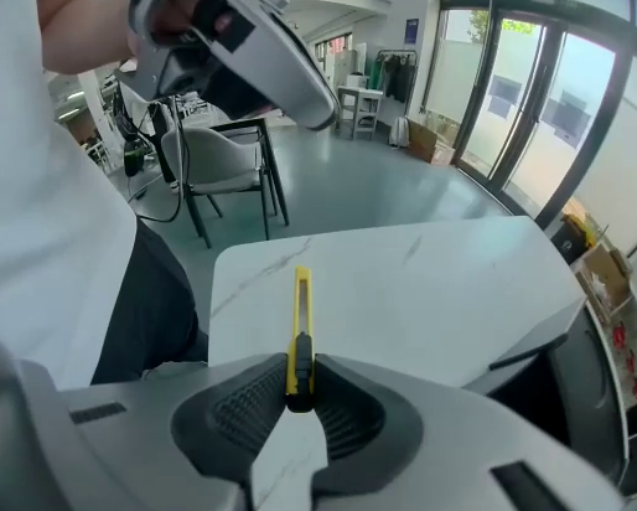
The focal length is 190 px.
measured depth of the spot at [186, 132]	21 inches
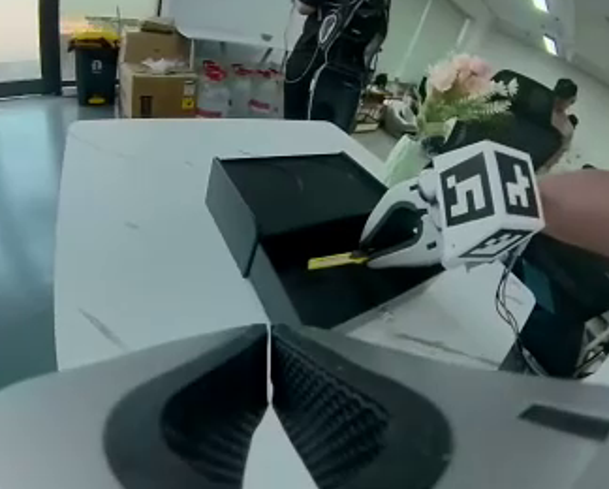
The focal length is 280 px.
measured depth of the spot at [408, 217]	14 inches
